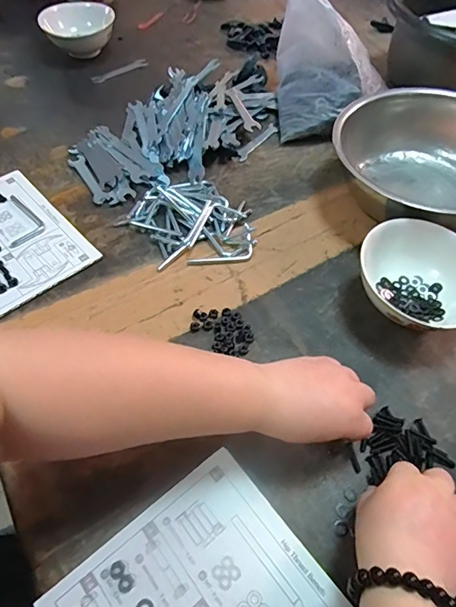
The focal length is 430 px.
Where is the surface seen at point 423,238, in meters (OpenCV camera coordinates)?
(0.214, -0.072, 0.476)

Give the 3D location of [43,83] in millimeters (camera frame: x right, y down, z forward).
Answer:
(-327, -390, 751)

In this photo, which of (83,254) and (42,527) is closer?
(42,527)

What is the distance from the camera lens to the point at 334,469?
389 mm

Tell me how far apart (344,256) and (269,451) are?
10.19 inches

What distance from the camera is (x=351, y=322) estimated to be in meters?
0.474

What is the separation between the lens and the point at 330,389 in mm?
339

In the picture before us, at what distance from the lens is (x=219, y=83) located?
72.3 centimetres

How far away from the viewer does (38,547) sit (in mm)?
349

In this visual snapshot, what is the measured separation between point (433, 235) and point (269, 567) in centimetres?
36.2

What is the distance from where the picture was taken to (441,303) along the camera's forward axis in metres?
0.476

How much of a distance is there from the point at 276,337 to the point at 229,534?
0.628ft

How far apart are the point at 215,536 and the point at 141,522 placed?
0.188ft

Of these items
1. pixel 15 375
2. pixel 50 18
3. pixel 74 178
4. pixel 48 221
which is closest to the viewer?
pixel 15 375

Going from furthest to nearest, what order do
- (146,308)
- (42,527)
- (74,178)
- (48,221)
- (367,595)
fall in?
(74,178) > (48,221) > (146,308) > (42,527) > (367,595)

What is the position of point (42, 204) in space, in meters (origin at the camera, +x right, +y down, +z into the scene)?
(-0.243, -0.130, 0.562)

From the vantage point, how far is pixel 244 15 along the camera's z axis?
98.4 cm

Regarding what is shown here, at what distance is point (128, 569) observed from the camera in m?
0.320

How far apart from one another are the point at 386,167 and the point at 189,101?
1.006 ft

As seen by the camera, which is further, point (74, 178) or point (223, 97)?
point (223, 97)

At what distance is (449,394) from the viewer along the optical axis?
43.4cm

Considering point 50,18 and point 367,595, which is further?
point 50,18

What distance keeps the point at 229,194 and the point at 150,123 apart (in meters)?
0.173
